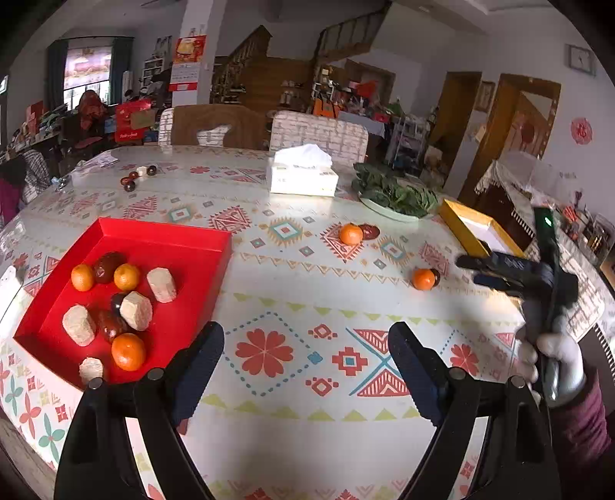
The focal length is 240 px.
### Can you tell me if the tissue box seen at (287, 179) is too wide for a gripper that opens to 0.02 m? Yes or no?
Yes.

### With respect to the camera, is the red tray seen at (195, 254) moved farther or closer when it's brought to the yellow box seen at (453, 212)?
farther

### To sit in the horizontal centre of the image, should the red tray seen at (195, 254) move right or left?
right

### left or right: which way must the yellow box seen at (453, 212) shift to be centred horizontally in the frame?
left

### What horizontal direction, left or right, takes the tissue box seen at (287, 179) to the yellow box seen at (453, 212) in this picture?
right

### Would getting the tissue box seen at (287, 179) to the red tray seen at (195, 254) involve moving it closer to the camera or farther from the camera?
closer

